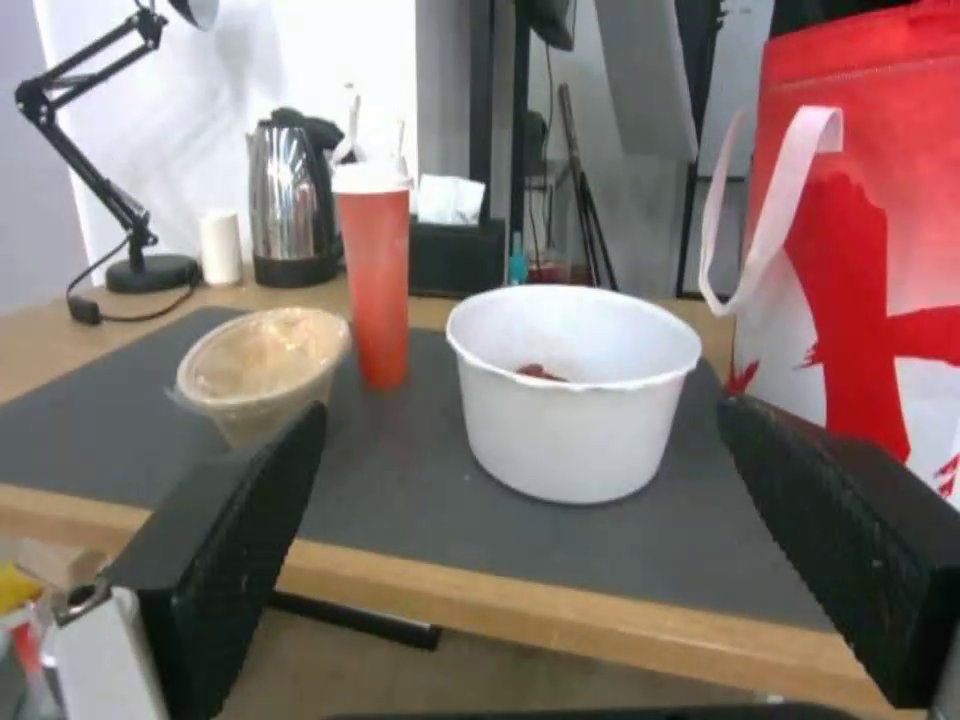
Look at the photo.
(1) Could you tell me whether the red drink cup at x=375, y=270 would fit into a gap 200 millimetres wide?
Solution: yes
(2) When you look at this photo, can you tell me which of the two, the beige paper bowl at x=263, y=364 or the takeout bag at x=870, y=251, is positioned farther away from the camera that took it? Reply in plain English.
Solution: the beige paper bowl
(3) How far is the red drink cup at x=375, y=270 from where the picture was taken? Reply in plain English.
Solution: 527 millimetres or so.
